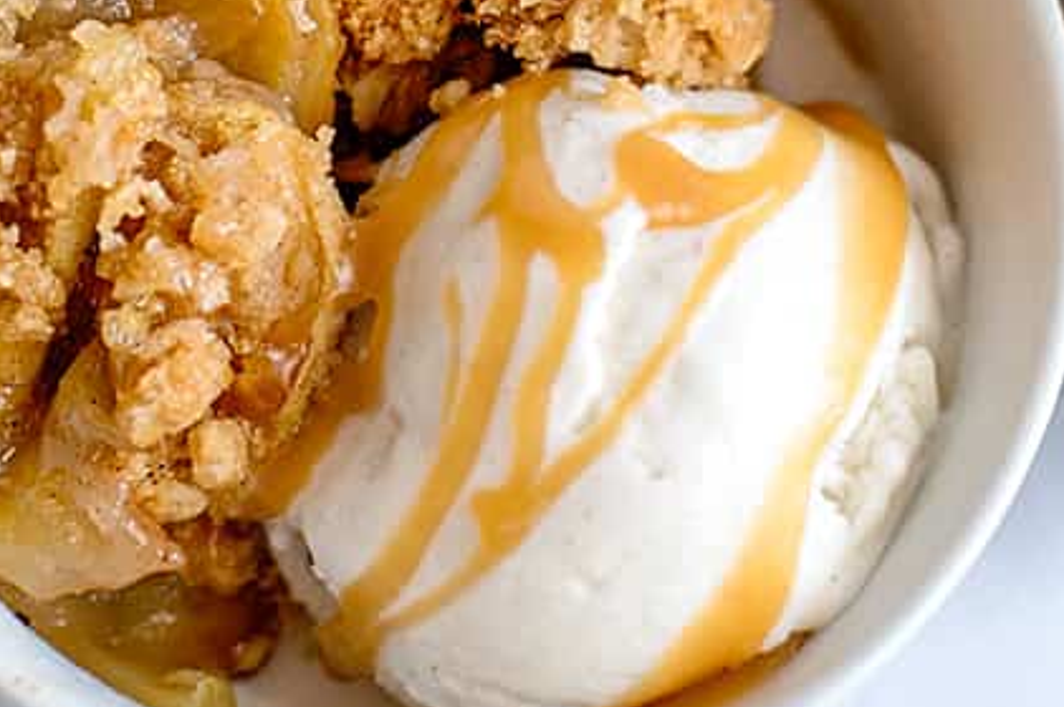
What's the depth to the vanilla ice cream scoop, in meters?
0.369 metres
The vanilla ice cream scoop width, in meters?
0.067 metres
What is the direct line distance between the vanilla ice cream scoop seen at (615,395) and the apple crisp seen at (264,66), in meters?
0.043 metres
